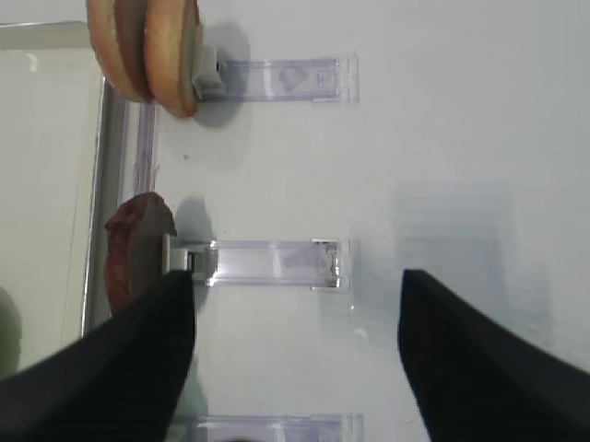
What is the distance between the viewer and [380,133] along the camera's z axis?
35.5cm

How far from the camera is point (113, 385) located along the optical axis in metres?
0.072

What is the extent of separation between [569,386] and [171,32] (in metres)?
0.278

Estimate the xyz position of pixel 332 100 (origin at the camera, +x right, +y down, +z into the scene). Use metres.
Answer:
(0.028, -0.085, 0.361)

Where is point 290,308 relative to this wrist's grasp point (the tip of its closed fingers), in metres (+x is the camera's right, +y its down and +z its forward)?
(-0.005, 0.053, 0.220)

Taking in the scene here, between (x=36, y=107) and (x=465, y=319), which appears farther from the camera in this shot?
(x=36, y=107)

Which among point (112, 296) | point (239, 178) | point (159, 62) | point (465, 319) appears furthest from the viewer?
point (239, 178)

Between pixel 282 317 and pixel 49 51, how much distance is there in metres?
0.296

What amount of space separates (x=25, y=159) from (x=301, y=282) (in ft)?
0.811

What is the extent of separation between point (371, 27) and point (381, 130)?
8.6 cm

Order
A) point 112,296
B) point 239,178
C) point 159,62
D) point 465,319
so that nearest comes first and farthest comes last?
1. point 465,319
2. point 112,296
3. point 159,62
4. point 239,178

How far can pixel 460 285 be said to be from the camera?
0.337m

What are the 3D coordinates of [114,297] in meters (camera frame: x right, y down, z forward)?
(-0.105, 0.052, 0.260)

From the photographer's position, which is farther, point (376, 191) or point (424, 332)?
point (376, 191)

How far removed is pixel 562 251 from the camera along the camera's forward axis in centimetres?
33.5

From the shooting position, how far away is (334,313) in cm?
34.0

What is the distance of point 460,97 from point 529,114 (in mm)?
53

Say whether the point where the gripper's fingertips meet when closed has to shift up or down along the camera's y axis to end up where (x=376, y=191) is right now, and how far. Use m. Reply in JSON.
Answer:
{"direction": "up", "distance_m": 0.037}

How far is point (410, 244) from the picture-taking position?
343 millimetres

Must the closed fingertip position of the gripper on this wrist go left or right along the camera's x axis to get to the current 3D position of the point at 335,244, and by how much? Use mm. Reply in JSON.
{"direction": "right", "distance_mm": 29}

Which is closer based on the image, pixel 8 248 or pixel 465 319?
pixel 465 319

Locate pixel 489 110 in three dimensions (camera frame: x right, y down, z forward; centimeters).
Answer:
(14.9, -7.5, 35.1)

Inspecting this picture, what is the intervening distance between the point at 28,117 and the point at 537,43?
0.415 metres

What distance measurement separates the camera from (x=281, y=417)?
333 millimetres

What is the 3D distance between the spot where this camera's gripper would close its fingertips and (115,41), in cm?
22.4

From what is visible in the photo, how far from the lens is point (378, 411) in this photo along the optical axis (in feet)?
1.082

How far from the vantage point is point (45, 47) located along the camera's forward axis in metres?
0.382
